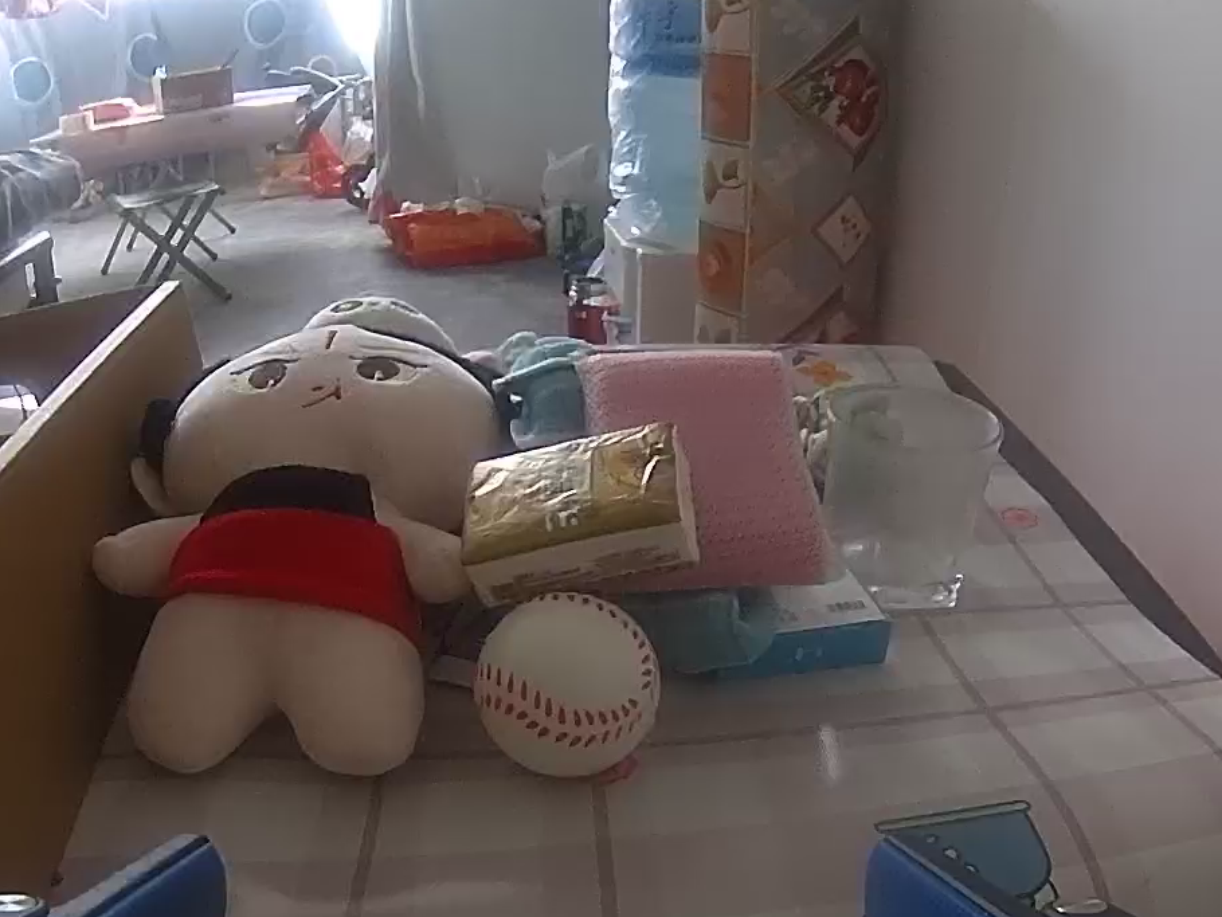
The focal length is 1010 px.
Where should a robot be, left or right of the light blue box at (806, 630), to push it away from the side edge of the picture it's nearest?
right
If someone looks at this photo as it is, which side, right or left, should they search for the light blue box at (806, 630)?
right
